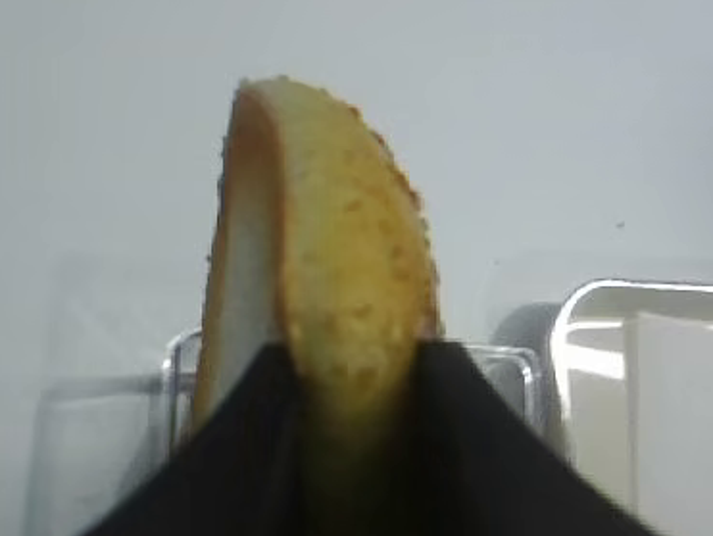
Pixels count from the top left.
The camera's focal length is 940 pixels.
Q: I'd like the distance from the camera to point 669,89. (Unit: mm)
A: 467 mm.
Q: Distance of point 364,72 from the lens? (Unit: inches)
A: Estimated at 16.0 in.
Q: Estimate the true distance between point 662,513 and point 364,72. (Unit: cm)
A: It comes to 22.5 cm.
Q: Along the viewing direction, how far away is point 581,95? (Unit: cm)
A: It's 44.6 cm away.
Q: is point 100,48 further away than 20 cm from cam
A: Yep.
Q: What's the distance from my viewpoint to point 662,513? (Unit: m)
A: I'd estimate 0.401 m.
